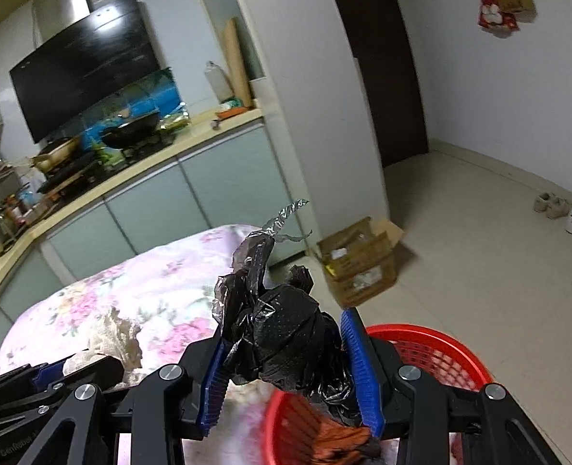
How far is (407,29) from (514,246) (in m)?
1.69

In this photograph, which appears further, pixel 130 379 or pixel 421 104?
pixel 421 104

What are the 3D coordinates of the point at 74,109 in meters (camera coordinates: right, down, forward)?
(-1.136, -0.673, 1.192)

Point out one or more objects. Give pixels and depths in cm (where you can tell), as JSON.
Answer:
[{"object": "red mesh basket", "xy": [437, 353]}, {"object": "orange-and-dark scrap", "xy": [340, 450], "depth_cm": 24.0}, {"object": "kitchen counter", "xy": [126, 174], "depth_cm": 106.6}, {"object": "open cardboard box", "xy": [361, 260], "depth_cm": 106.9}]

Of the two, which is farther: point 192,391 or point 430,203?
point 430,203

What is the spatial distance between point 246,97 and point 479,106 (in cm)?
150.7

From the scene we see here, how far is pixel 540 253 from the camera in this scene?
981mm

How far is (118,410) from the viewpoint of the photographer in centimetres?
6.2

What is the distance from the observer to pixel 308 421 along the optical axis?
10.36 inches

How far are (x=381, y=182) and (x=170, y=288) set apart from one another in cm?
95.1

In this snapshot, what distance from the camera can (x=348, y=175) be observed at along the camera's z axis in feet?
3.53

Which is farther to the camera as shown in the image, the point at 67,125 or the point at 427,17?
the point at 427,17

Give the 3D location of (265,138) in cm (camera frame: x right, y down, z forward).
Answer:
(-8.7, -39.1, 119.0)

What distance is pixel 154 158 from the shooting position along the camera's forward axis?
108.4 centimetres

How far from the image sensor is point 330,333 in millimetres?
105

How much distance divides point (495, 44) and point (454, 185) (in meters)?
0.96

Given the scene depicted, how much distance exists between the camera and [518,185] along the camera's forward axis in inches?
55.82

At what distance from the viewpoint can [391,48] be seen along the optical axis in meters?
1.74
